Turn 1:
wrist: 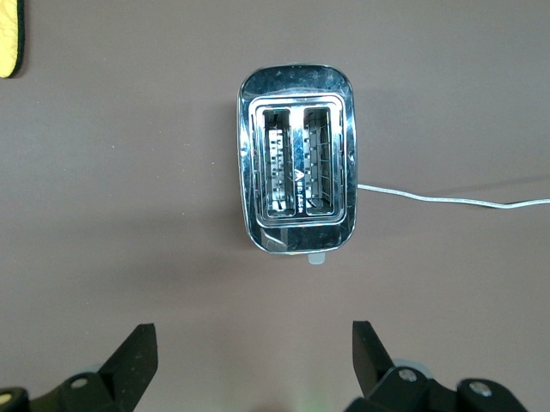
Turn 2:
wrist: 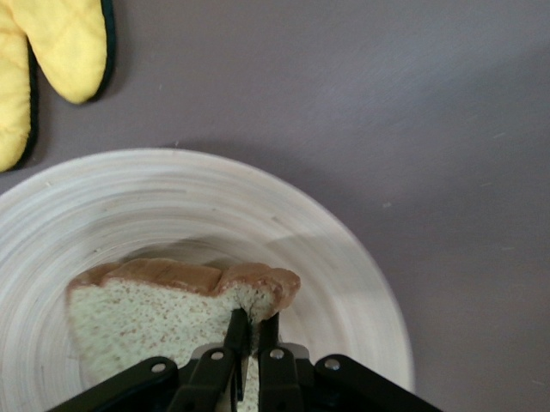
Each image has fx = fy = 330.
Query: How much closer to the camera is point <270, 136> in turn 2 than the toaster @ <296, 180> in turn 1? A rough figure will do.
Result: 22 cm
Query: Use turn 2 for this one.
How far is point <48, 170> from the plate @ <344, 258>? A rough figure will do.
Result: about 17 cm
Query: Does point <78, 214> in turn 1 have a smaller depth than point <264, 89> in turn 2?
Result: no
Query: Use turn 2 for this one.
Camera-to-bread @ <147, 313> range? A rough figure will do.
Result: about 16 cm
